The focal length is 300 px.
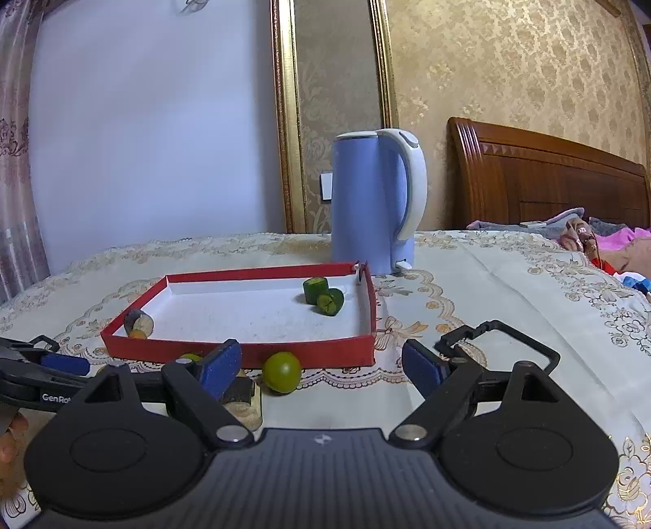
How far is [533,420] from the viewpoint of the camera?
0.051 m

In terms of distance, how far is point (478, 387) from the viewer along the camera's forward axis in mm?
79

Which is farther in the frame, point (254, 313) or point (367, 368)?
point (254, 313)

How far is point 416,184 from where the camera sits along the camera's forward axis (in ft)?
1.305

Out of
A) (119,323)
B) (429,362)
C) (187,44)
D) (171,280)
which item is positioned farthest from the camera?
(187,44)

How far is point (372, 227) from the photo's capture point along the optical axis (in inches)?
18.47

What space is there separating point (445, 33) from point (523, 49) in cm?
45.0

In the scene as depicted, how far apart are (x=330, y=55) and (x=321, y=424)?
1077mm

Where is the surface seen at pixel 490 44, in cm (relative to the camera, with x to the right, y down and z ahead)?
(73.4, -99.4, 89.5)

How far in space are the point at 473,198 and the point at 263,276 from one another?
0.876 m

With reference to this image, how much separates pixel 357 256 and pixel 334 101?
693 millimetres

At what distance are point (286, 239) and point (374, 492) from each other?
28.39 inches

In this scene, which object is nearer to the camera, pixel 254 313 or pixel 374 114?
pixel 254 313

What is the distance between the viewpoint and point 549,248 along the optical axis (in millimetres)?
558

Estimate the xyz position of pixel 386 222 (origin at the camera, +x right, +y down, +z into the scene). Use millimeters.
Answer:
(101, -76, 464)

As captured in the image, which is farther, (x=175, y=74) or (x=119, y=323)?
(x=175, y=74)

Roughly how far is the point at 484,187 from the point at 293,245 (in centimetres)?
77.2

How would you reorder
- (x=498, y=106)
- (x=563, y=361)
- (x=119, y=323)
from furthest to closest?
(x=498, y=106) → (x=119, y=323) → (x=563, y=361)

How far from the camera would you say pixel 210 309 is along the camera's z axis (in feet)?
1.332

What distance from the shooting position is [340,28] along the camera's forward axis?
2.702ft

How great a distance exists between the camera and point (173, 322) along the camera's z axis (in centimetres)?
37.4

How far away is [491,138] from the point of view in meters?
0.975

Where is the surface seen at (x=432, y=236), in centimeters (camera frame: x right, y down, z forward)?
(25.9, -8.2, 68.2)
